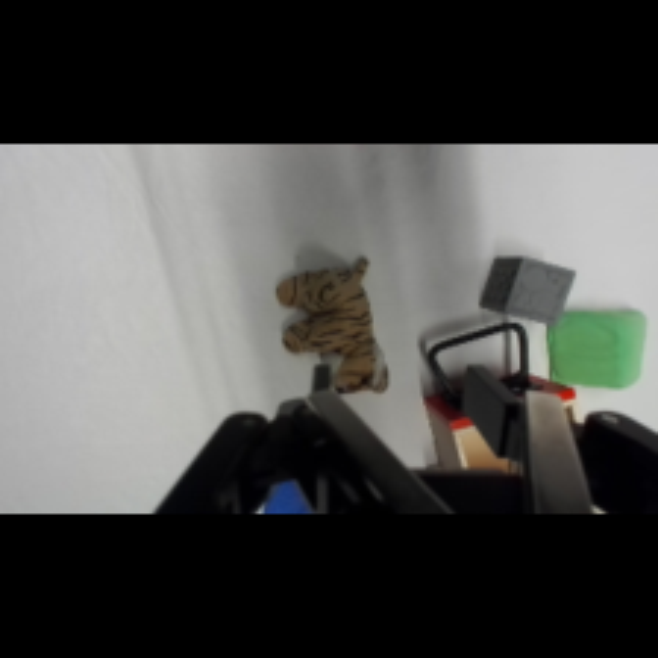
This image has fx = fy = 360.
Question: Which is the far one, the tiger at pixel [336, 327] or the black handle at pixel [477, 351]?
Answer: I'd go with the black handle.

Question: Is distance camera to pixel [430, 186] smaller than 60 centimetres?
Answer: Yep.

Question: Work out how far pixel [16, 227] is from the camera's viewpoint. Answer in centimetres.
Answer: It's about 35.4 centimetres away.

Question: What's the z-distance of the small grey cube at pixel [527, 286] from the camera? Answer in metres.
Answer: It's 0.339 metres away.

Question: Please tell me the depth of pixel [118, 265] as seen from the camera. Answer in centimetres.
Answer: About 36.5 centimetres.

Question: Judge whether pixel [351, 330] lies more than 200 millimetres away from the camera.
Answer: Yep.

